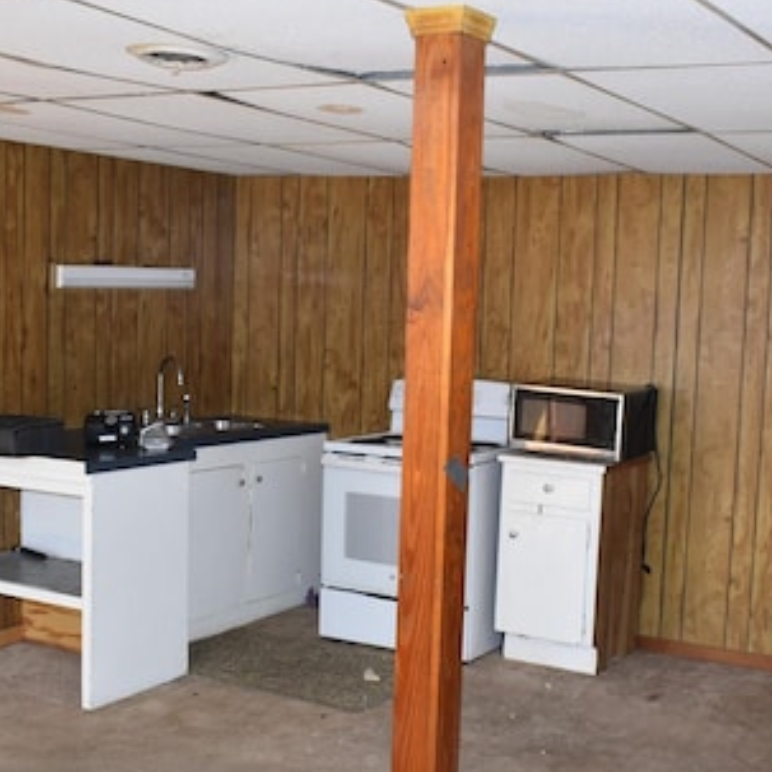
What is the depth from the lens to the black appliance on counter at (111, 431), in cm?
524.2
